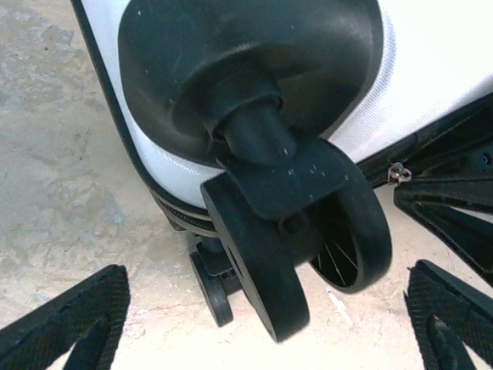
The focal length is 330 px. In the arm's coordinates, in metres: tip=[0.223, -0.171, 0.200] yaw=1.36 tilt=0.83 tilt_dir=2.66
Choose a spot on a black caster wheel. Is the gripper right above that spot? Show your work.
Black caster wheel: pixel (211, 287)
Going straight down, the gripper lands at: (267, 281)
Offset right in the image ~ 0.000 m
Offset up in the image ~ -0.004 m
Image right, in the arm's axes = (cos(yaw), sin(yaw)) = (cos(1.36), sin(1.36)) = (0.209, 0.978)
Image up, in the arm's axes = (-sin(yaw), cos(yaw)) = (-0.978, 0.209)
Move = offset right * image right + offset up * image up = 0.000 * (0.209, 0.978) + (-0.004) * (-0.978, 0.209) = (0.004, -0.001) m
New position = tip + move = (0.223, -0.171) + (0.004, -0.001) = (0.227, -0.172) m
Length of the move = sqrt(0.004**2 + (-0.001)**2) = 0.004 m
Lined up (within 0.02 m)? 0.004 < 0.02, so yes
